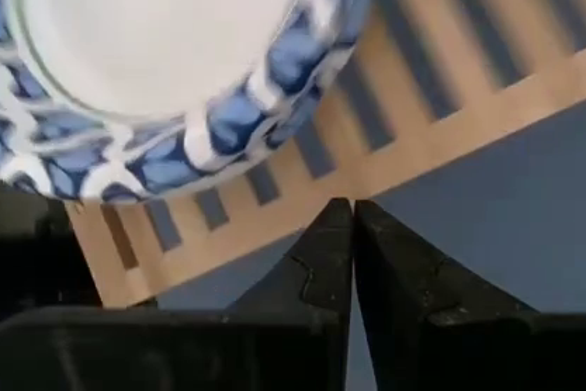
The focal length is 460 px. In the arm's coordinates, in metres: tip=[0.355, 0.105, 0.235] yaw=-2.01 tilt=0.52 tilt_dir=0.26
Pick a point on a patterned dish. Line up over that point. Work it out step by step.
Patterned dish: pixel (162, 161)
Where the gripper would land: (409, 189)
Offset right in the picture ≈ -0.053 m
Offset up in the picture ≈ 0.012 m
Picture right, in the arm's axes = (cos(yaw), sin(yaw)) = (cos(-2.01), sin(-2.01)) = (-0.425, -0.905)
Picture up, in the arm's axes = (-sin(yaw), cos(yaw)) = (0.905, -0.425)
Move = offset right × picture right + offset up × picture up = -0.053 × (-0.425, -0.905) + 0.012 × (0.905, -0.425) = (0.033, 0.043) m
New position = tip + move = (0.355, 0.105) + (0.033, 0.043) = (0.388, 0.148) m
Length of the move = √(0.033² + 0.043²) = 0.054 m
Lined up already (within 0.02 m)? 0.054 ≥ 0.02, so no
